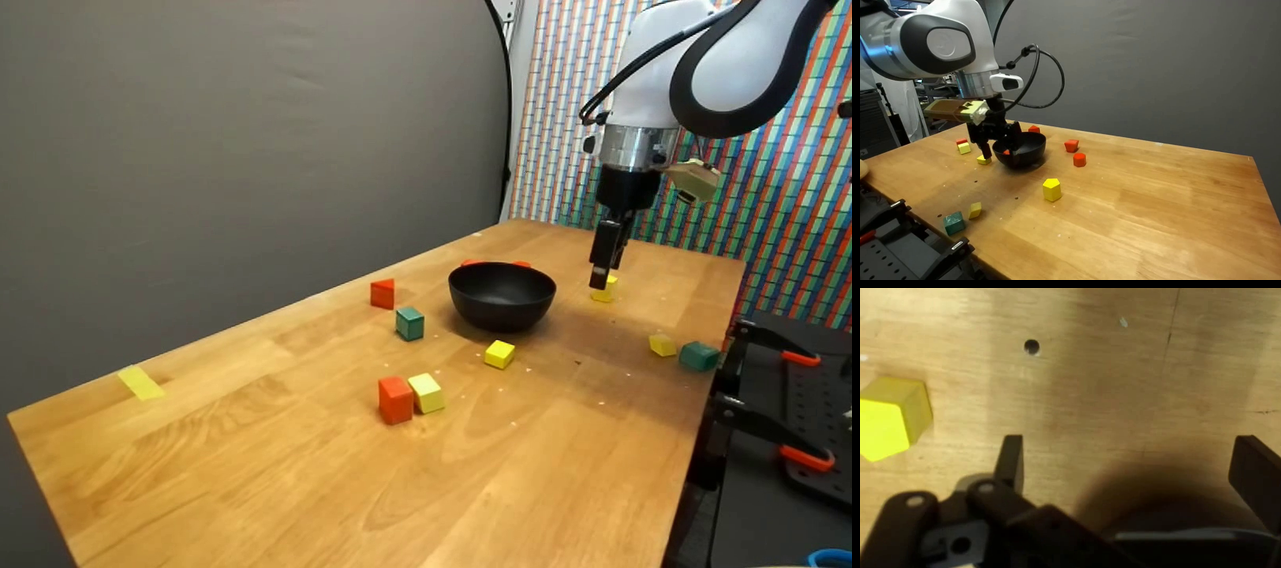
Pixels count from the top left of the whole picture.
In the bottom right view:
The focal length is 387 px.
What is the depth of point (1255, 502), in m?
0.142
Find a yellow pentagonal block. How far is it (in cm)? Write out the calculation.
Location: (886, 421)
Edge pixels: (864, 388), (910, 445)
Span in pixels = √((910 - 864)² + (445 - 388)²) = 73 px
True span ≈ 4.2 cm
Distance = focal length · true span / span in pixels = 387 · 4.2 / 73 = 22.3 cm
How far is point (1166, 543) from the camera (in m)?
0.094
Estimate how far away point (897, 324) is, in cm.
22.8
